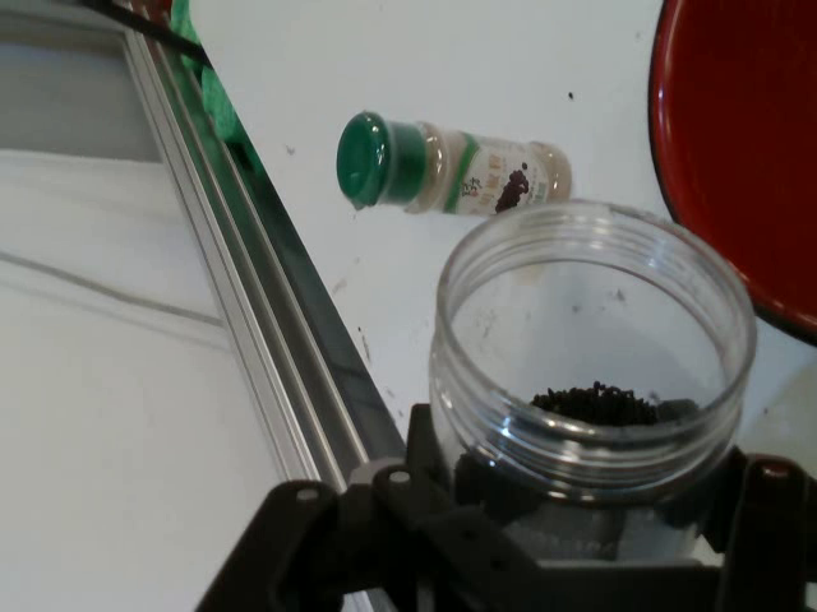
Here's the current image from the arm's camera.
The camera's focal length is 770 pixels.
- gripper opening for the spice bottle at (421,166): 1.3 inches.
- true length of the spice bottle at (421,166): 4.3 inches.
- the spice bottle at (421,166) depth: 12.2 inches.
- lens-to-green cap distance: 11.8 inches.
- true distance the green cap at (381,156) to the spice bottle at (421,166): 0.8 inches.
